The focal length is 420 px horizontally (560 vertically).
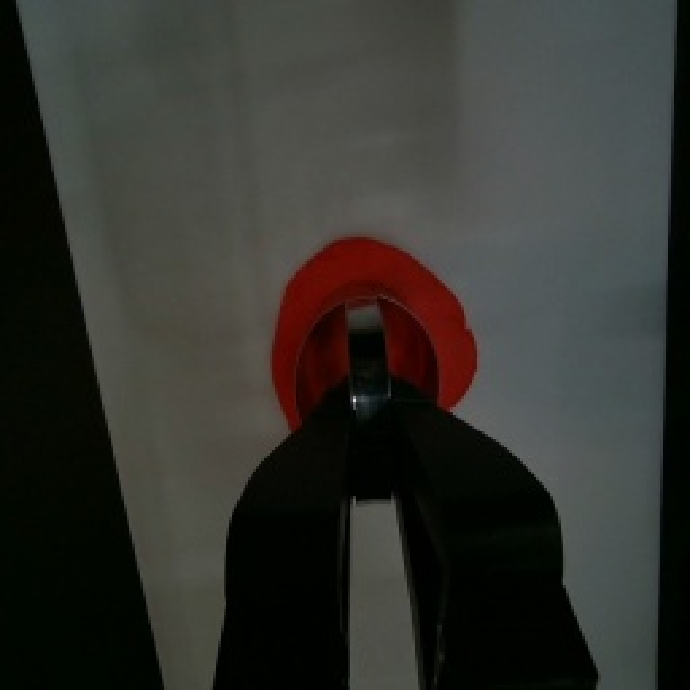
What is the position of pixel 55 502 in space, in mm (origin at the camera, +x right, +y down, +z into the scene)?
(-151, 62, 219)

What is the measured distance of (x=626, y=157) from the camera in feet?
0.634

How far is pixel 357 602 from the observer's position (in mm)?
224

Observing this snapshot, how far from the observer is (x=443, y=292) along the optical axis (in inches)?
7.89

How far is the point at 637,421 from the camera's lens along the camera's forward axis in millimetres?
210

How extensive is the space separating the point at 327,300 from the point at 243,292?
4.2cm

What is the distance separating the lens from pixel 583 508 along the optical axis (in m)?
0.217

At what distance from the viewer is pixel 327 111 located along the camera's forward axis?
7.52 inches

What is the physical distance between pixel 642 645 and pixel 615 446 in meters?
0.089

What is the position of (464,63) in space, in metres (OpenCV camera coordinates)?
(0.055, -0.095, 0.188)

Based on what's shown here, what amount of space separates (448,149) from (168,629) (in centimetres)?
23.6

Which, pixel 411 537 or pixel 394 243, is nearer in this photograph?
pixel 411 537

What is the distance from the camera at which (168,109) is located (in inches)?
7.54

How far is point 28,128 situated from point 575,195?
25.5 centimetres

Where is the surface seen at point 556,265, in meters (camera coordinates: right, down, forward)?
(0.102, -0.029, 0.200)

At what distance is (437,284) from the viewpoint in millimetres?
200

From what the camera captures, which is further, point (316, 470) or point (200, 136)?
point (200, 136)

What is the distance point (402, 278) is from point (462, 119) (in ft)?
0.198

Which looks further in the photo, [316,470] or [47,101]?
[47,101]

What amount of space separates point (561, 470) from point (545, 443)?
1.4cm

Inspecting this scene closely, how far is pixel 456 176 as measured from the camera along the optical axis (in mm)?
195
